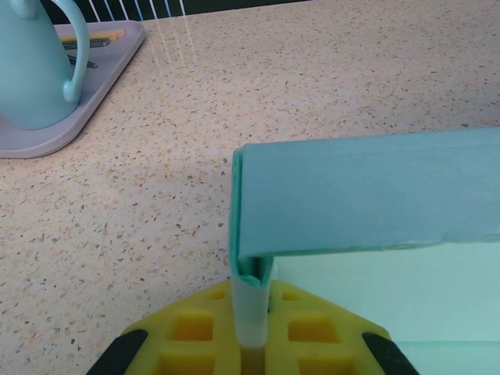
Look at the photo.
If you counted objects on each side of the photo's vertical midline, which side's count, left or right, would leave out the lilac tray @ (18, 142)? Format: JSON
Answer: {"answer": "right"}
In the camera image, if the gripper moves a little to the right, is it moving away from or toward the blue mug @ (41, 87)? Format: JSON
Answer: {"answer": "away from"}
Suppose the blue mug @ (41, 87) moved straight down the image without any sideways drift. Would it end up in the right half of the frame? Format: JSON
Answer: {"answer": "no"}
